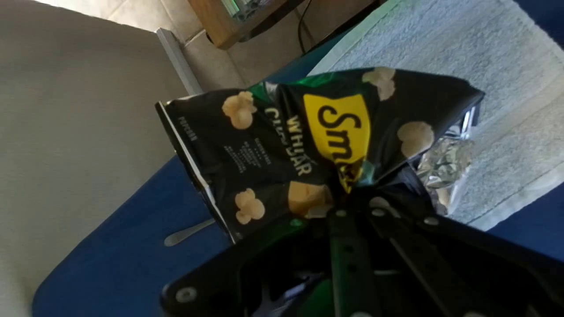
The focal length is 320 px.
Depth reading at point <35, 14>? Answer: Somewhere near 0.821 meters.
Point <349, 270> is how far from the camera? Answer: Somewhere near 0.089 meters.
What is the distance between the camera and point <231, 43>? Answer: I'd estimate 0.478 meters.
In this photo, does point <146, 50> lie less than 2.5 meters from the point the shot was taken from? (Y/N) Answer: Y
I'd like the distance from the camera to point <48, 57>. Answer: Looks like 0.802 meters.
